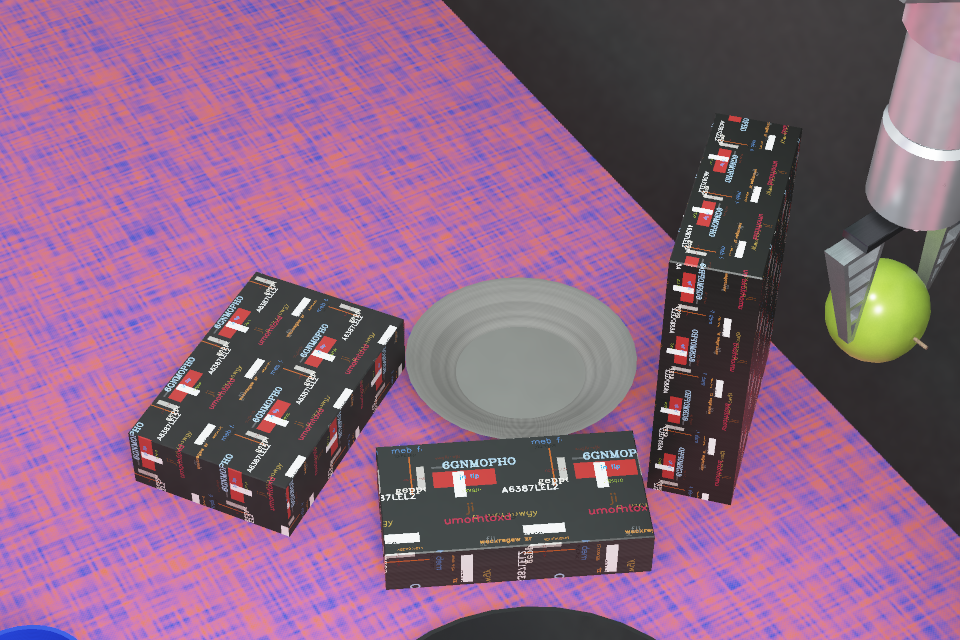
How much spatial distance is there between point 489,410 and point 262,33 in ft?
1.642

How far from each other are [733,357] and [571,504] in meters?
0.149

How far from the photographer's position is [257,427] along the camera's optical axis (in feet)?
4.568

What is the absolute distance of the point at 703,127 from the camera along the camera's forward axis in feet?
5.716

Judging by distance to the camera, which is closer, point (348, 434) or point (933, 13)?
point (933, 13)

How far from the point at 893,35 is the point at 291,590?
57.5 centimetres

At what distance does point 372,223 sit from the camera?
1.621 meters

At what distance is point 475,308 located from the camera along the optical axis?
1532mm

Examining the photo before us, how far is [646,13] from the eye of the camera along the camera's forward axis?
176.1 cm

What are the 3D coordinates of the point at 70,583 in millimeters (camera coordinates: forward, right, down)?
(1357, -270, 174)

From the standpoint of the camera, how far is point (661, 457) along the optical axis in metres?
1.397

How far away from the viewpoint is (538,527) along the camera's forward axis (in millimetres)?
1348

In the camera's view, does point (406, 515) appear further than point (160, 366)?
No

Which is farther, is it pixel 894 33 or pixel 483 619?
pixel 894 33

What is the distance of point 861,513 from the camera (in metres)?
1.407

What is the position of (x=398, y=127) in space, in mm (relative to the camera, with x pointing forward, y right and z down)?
(1709, -68, -160)

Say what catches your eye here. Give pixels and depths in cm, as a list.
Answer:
- box (269,402): 140.9 cm

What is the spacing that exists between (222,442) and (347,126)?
0.413 metres
